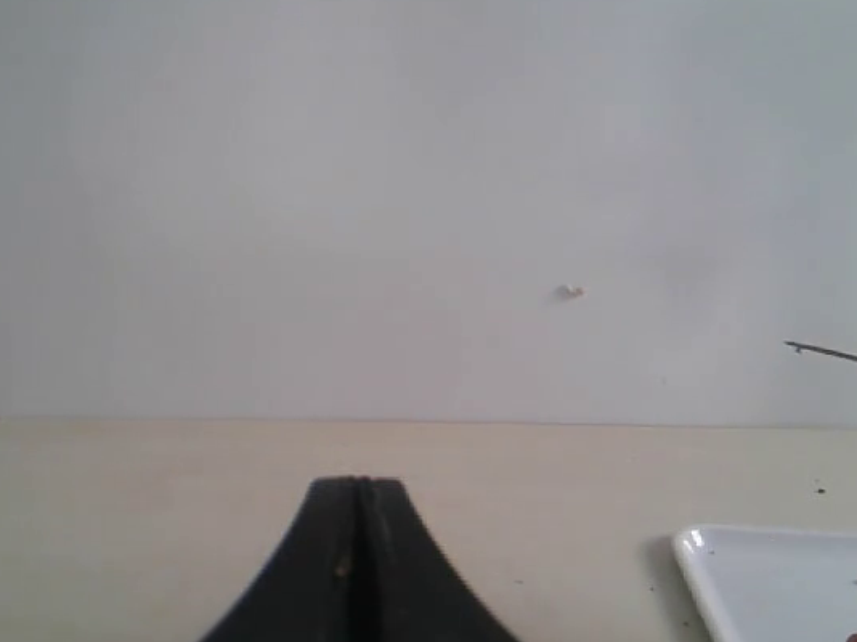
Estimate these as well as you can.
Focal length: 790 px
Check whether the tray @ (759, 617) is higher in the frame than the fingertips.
No.
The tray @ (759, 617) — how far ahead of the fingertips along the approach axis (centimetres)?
27.3 cm.
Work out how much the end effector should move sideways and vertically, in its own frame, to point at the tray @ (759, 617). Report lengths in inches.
9.2 in to the right, 9.8 in down.
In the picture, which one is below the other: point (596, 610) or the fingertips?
Point (596, 610).
